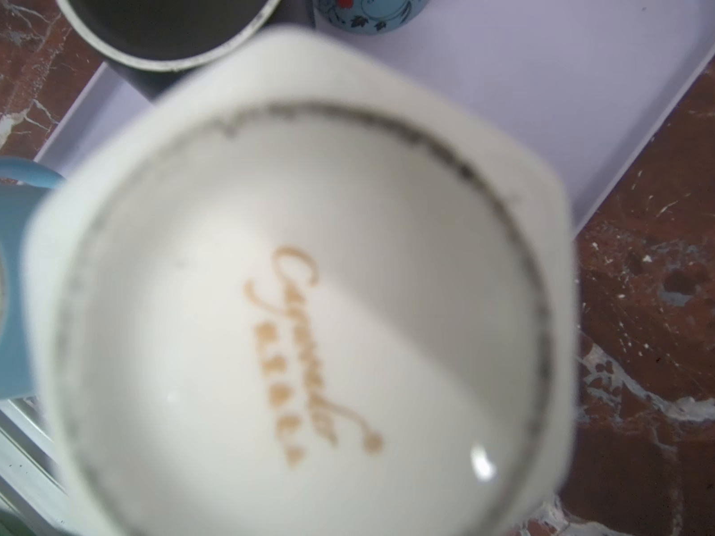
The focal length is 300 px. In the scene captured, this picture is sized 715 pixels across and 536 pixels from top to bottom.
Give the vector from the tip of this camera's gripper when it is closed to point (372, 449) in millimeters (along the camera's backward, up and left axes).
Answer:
(49, 26, -12)

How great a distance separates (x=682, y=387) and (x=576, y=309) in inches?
2.76

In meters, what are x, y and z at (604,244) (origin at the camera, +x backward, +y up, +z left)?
(-0.190, 0.013, -0.143)

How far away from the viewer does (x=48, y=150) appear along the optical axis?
16.5cm

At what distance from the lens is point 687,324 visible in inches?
7.53

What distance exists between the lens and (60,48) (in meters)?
0.180

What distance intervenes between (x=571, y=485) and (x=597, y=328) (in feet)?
0.282

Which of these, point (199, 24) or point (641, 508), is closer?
point (199, 24)

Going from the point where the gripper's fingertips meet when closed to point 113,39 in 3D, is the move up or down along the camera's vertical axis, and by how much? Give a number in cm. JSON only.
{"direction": "up", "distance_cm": 11.6}

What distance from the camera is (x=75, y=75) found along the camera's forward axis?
180 millimetres

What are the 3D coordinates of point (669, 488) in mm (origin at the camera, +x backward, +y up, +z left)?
(-188, -117, -176)

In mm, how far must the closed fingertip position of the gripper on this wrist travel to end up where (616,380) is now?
185

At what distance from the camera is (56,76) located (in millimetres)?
180

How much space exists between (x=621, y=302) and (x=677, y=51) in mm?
136

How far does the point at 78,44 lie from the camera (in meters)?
0.181

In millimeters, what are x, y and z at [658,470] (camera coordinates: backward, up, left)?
(-189, -108, -170)

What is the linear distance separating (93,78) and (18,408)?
20.0cm

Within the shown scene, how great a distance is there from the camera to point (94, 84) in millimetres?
168

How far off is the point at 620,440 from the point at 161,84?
27.6 cm

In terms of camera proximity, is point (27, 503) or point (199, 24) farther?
point (27, 503)

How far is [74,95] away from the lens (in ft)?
0.590

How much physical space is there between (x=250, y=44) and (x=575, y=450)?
0.246 meters

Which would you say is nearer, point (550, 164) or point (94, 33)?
point (94, 33)

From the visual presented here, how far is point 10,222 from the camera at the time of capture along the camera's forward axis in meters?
0.080

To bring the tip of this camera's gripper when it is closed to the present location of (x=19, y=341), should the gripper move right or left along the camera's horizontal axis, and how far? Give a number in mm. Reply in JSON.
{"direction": "left", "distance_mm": 88}
